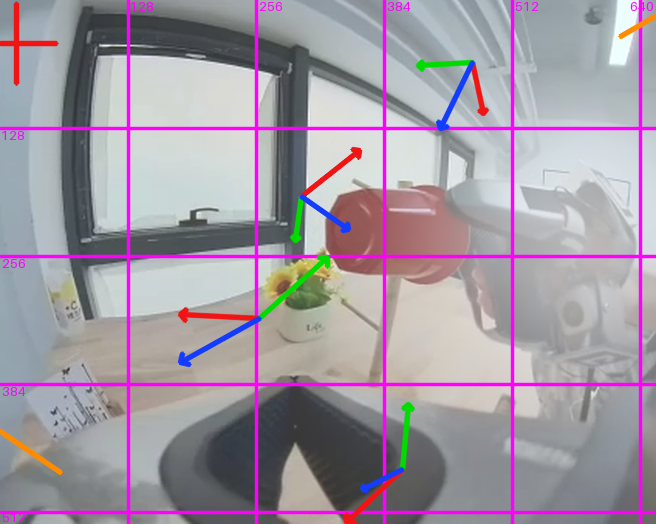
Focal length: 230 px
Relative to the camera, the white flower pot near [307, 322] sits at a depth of 492 millimeters.
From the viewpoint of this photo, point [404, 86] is 1220 millimeters away.
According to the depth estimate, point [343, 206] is 130 millimeters from the camera.
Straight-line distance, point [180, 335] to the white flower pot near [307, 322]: 296 millimeters.
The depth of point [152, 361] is 358 millimeters.
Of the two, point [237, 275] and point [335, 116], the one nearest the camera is point [237, 275].
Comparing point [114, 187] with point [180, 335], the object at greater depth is point [114, 187].
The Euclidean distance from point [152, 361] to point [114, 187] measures 676 millimeters.
